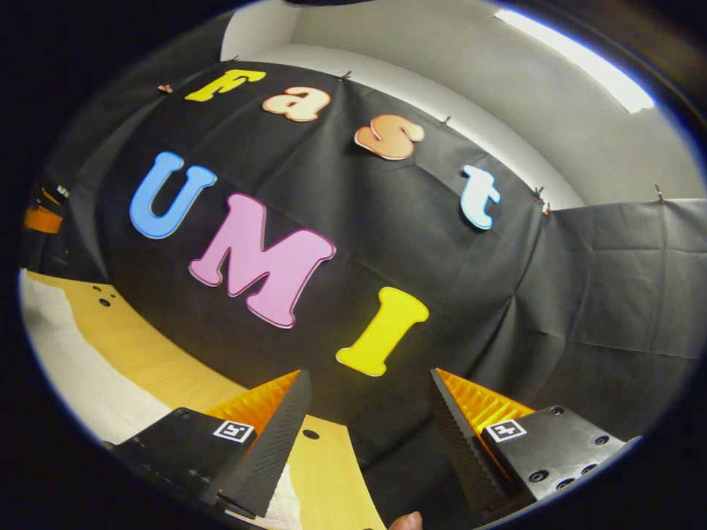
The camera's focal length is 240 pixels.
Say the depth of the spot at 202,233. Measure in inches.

24.8 in.

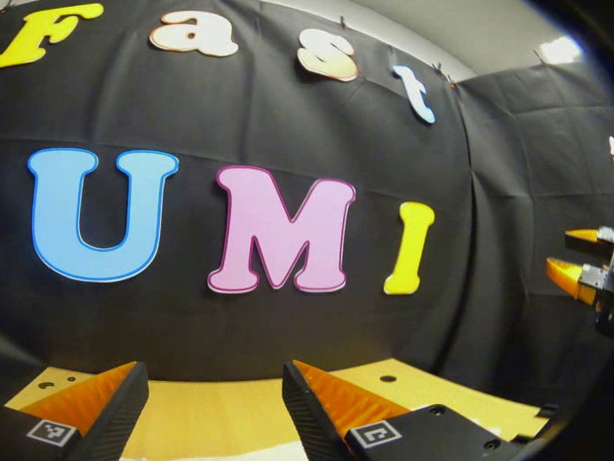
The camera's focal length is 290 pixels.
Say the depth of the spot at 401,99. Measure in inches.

32.7 in.

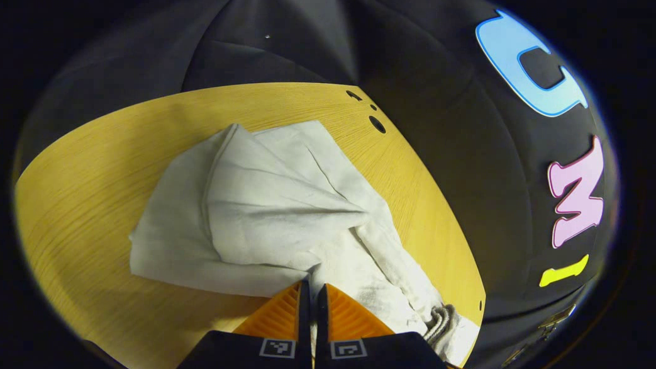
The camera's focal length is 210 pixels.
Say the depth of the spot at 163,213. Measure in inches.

3.8 in.

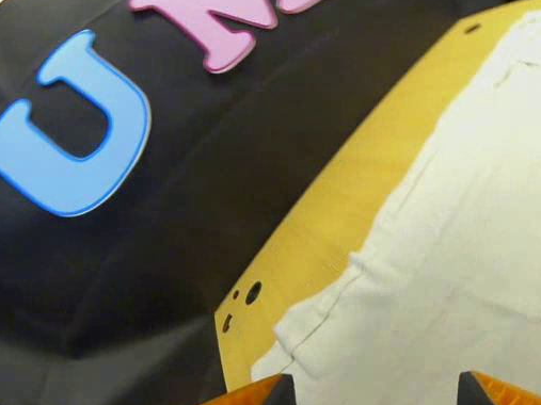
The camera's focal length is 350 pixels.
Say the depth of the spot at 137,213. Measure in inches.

25.8 in.

